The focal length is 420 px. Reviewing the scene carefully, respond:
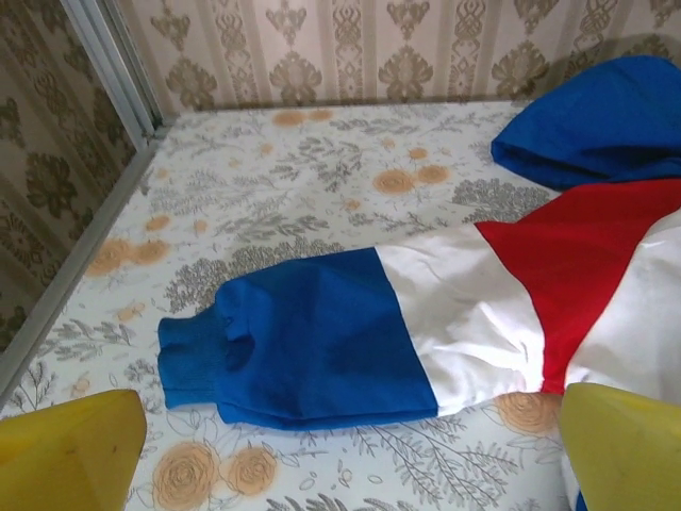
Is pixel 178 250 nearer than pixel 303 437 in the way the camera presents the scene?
No

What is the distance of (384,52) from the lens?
0.508m

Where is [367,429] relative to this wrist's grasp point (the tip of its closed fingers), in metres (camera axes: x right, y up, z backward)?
(0.013, -0.074, -0.165)

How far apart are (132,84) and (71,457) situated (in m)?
0.562

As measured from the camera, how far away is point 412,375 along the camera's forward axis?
0.812ft

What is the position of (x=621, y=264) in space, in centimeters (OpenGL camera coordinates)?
(17.2, -0.5, -25.4)

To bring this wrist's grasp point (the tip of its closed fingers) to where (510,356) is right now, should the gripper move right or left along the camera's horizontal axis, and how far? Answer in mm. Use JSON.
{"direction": "right", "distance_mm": 97}

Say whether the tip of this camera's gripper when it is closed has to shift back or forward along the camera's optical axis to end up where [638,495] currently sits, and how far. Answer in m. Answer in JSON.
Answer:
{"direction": "back", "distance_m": 0.023}

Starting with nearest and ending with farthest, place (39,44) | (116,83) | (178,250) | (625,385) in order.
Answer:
(625,385)
(178,250)
(39,44)
(116,83)

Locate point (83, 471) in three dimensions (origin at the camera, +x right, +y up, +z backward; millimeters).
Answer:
(-48, -39, -75)

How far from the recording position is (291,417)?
0.813 ft

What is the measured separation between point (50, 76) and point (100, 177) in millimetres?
118

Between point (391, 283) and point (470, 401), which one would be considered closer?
point (470, 401)

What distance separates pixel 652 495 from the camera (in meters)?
0.067

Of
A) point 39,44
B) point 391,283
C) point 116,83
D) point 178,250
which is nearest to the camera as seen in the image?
point 391,283

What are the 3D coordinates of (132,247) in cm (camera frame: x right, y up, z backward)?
(-19.7, 0.8, -38.3)

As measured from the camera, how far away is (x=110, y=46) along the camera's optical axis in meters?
0.487

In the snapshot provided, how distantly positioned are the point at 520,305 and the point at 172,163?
0.397 meters

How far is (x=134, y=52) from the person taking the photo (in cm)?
51.5

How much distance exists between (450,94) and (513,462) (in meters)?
0.450

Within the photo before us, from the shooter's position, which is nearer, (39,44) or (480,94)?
(39,44)

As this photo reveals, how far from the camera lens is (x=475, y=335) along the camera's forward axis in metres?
0.249

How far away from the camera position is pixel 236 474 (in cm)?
24.7

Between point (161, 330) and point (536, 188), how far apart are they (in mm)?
351

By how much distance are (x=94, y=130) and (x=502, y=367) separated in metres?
0.517

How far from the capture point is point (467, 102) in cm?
54.2

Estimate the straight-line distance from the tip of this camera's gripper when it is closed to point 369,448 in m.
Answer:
0.178
